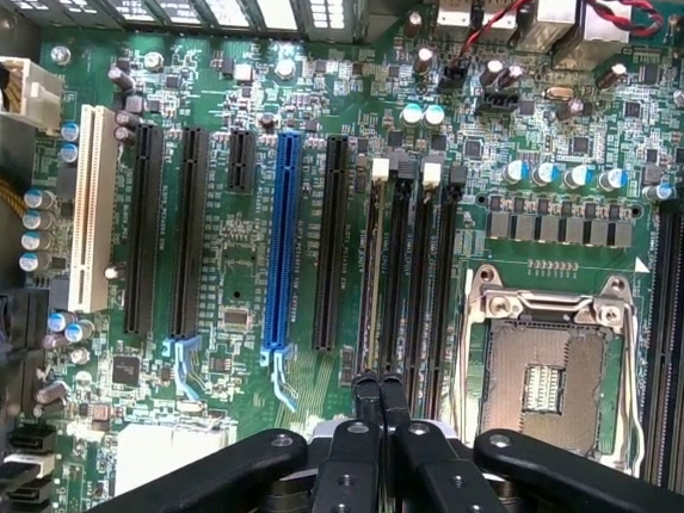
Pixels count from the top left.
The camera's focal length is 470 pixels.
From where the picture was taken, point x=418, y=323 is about 0.199 m away.
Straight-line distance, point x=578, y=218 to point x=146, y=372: 0.197 m.
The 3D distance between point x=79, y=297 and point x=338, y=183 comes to 0.116 m.
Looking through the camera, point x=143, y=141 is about 0.196 m away.
